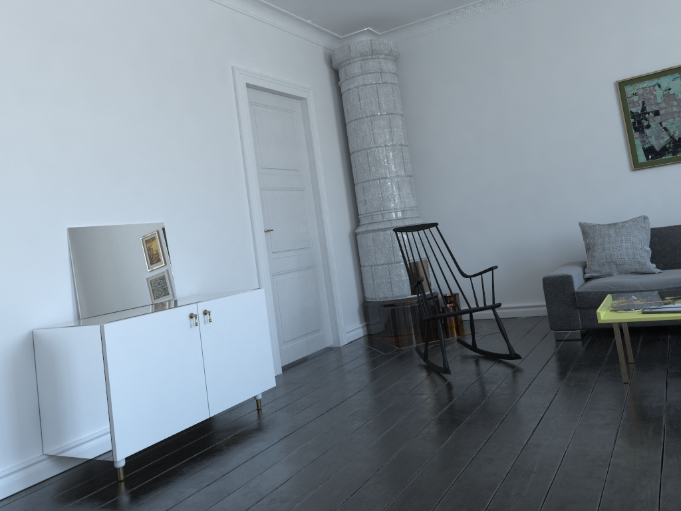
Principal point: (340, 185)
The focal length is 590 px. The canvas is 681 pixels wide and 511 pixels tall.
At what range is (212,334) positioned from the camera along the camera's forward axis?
3276 millimetres

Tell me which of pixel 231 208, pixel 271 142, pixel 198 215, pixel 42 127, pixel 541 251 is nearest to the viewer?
pixel 42 127

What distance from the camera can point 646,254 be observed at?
453cm

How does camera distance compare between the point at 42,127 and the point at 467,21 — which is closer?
the point at 42,127

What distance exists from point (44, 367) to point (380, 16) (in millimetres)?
4318

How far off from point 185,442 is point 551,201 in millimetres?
3876

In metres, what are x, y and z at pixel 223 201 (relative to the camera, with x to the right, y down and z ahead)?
(-0.87, 0.12, 4.38)

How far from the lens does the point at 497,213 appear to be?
5.76 m

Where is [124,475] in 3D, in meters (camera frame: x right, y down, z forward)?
(-1.01, 1.36, 2.74)

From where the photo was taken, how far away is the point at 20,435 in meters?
2.84

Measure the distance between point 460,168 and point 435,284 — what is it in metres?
1.23

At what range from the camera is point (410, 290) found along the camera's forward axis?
5575 millimetres

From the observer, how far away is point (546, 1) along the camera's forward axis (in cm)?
555

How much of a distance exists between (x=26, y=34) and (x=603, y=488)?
3.45 metres

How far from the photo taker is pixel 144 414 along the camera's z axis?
2802 millimetres

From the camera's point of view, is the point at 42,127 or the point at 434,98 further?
the point at 434,98

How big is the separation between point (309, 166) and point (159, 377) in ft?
9.75

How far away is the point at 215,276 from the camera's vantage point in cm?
418

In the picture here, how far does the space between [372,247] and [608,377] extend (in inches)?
108

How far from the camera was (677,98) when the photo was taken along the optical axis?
500 centimetres

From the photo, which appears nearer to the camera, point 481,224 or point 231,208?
point 231,208

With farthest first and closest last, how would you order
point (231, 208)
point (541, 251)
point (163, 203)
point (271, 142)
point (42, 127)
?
point (541, 251) → point (271, 142) → point (231, 208) → point (163, 203) → point (42, 127)

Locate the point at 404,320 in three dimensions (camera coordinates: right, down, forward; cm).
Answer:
(61, 127, 552)
